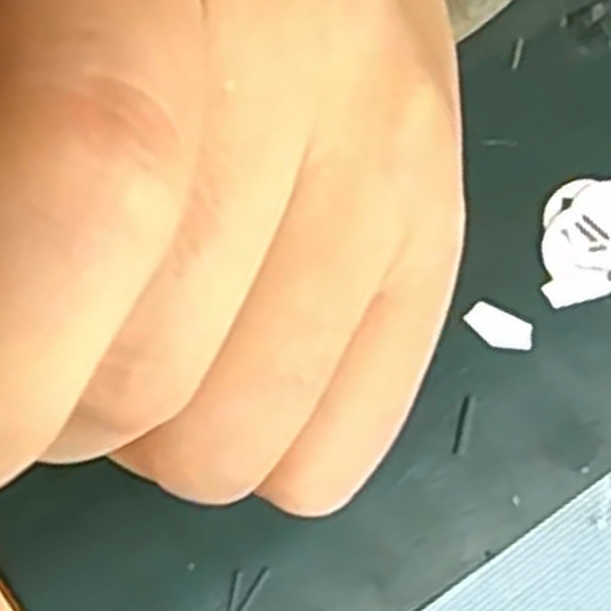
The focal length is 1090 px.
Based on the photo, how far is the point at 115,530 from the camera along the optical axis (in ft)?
0.68

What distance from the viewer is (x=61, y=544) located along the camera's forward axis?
20.5cm

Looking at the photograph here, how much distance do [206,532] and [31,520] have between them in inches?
1.31

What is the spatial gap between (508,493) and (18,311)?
0.474ft

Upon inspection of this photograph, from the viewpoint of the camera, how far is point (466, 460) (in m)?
0.21

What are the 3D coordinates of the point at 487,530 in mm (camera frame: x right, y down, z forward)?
(35, 43, 209)

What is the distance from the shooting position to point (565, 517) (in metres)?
0.21

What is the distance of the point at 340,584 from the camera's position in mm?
205

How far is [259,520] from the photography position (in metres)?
0.21

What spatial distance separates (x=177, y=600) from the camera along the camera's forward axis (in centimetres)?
20.4

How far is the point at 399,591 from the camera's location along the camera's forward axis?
0.21 metres

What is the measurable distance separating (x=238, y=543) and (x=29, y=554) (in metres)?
0.04

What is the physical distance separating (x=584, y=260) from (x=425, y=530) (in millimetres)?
63

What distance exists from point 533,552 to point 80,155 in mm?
151

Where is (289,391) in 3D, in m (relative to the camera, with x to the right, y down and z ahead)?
(-0.002, 0.010, 0.122)

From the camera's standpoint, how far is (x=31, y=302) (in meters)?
0.09

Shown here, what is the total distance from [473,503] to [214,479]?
9.9 cm

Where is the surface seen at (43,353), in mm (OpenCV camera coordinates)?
(-21, 4, 87)
